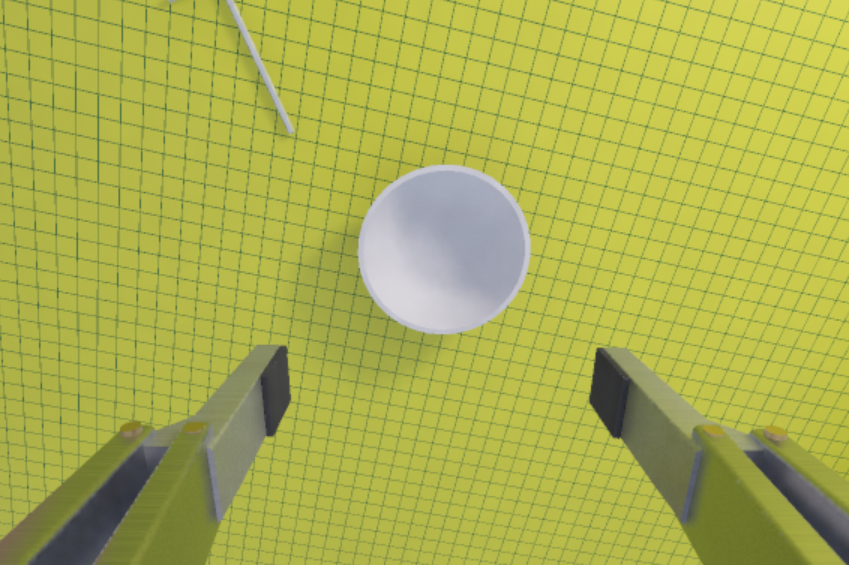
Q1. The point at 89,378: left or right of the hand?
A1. Left.

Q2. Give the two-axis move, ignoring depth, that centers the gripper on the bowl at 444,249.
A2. 0.009m right and 0.018m up.

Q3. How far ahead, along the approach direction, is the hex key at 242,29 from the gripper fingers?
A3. 0.133m.

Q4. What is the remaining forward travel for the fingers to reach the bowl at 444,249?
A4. 0.134m.

